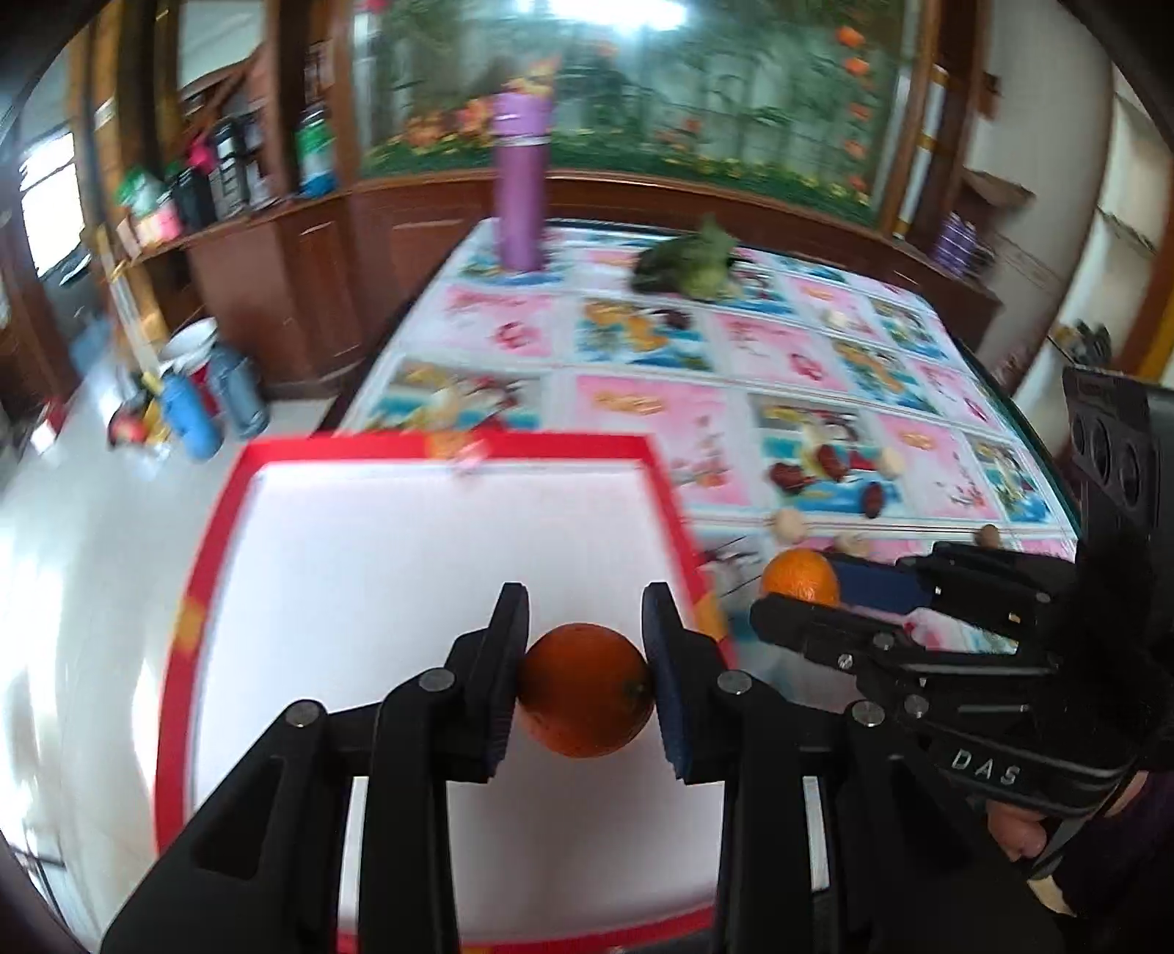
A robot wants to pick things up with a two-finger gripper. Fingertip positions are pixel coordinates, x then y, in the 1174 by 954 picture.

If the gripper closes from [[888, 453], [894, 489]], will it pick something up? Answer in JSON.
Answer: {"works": true}

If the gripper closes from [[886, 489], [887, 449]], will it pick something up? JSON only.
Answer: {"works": true}

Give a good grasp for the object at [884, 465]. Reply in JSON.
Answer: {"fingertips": [[867, 451], [906, 486]]}

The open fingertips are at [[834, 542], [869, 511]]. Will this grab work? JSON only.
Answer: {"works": false, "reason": "finger_hits_object"}

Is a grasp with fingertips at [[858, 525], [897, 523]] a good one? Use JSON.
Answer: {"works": false, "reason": "slips"}

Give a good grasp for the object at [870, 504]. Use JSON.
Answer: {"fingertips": [[848, 488], [889, 525]]}

